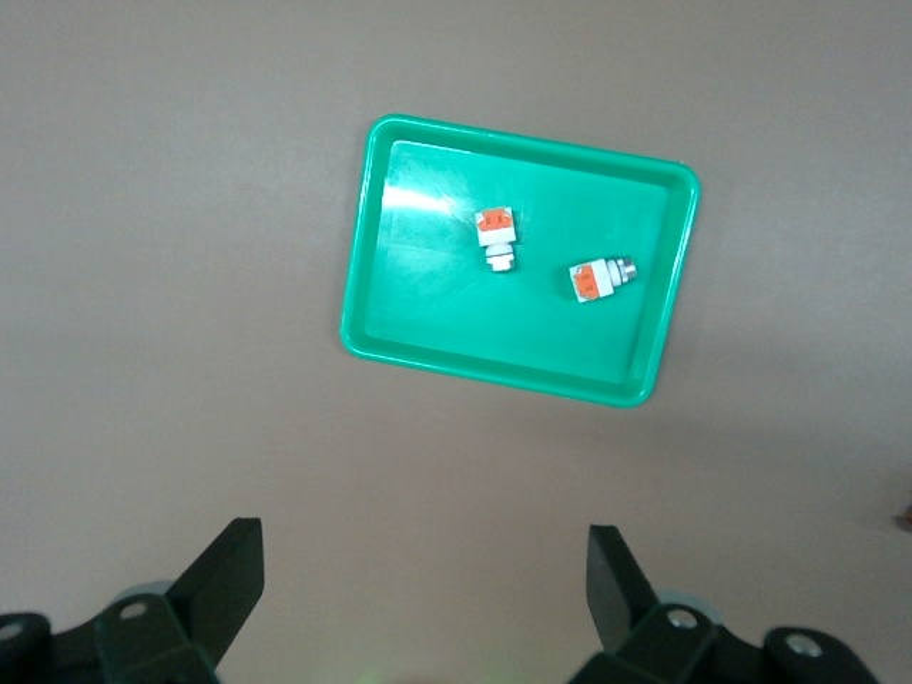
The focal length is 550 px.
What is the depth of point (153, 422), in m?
0.651
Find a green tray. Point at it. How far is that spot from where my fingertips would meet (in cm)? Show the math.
Where the fingertips would meet: at (425, 557), depth ~ 16.4 cm
Green tray: at (413, 299), depth ~ 60.7 cm
Ahead = object depth - fingertip depth = 60.7 - 16.4 = 44.3 cm
Right of the fingertips ~ -4.1 cm
Down from the fingertips ~ -11.5 cm
Distance = sqrt(ahead**2 + right**2 + down**2) = sqrt(44.3**2 + (-4.1)**2 + (-11.5)**2) = 46.0 cm
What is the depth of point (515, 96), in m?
0.564
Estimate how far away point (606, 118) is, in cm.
56.2
